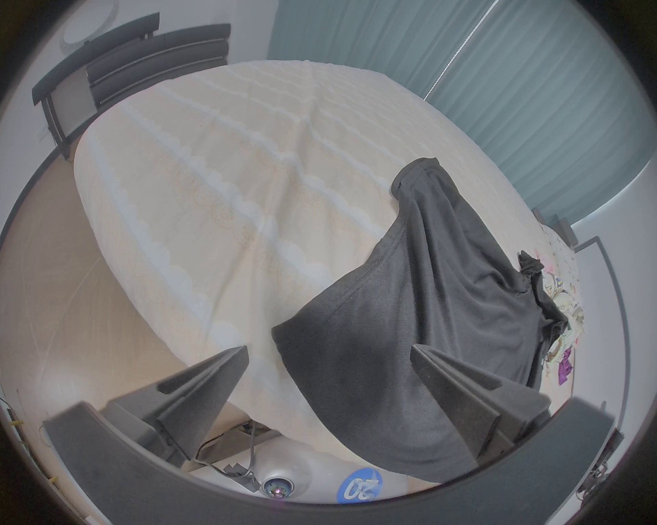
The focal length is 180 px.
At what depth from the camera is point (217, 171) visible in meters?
0.139

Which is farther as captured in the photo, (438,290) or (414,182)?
(414,182)

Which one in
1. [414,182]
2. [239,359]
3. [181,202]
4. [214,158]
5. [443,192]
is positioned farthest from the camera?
[443,192]

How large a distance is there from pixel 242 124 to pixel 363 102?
0.318m

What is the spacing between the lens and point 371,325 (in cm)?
12.1

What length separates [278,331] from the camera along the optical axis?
10.7cm

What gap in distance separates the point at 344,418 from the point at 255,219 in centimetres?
15.9

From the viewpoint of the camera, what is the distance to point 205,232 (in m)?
0.117

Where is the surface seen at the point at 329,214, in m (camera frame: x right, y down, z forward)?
(0.002, -0.043, 0.158)

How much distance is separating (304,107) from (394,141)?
0.542 feet

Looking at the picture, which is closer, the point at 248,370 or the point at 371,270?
the point at 248,370

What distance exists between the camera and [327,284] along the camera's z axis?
132 mm

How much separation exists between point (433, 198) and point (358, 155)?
4.68 inches

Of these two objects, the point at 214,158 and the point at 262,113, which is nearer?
the point at 214,158

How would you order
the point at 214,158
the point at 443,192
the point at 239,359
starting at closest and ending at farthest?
1. the point at 239,359
2. the point at 214,158
3. the point at 443,192

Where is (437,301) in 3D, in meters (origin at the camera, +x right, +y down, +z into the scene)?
(0.104, 0.038, 0.149)

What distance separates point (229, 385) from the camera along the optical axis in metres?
0.071

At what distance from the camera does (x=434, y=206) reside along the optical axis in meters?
0.207

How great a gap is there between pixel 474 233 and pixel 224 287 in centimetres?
31.6

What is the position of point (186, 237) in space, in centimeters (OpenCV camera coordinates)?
(-10.6, -1.8, 11.1)

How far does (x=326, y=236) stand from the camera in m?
0.148

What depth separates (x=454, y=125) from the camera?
2.374 feet

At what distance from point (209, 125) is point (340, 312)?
259 mm
